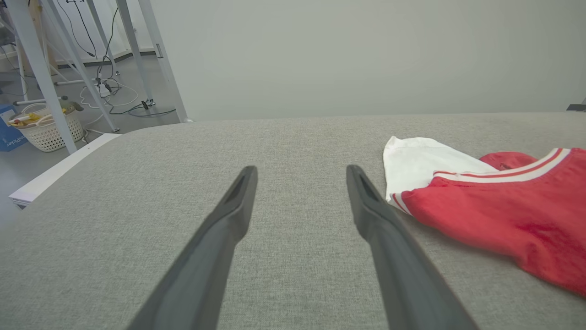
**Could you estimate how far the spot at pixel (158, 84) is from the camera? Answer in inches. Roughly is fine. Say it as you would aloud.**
Seventy-one inches.

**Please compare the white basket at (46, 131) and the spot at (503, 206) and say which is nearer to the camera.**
The spot at (503, 206).

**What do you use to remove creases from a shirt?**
an iron

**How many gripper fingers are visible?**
two

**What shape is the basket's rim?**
rounded

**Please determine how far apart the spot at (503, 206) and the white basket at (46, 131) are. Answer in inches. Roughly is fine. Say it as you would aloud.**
Sixty-one inches.

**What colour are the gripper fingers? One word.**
grey

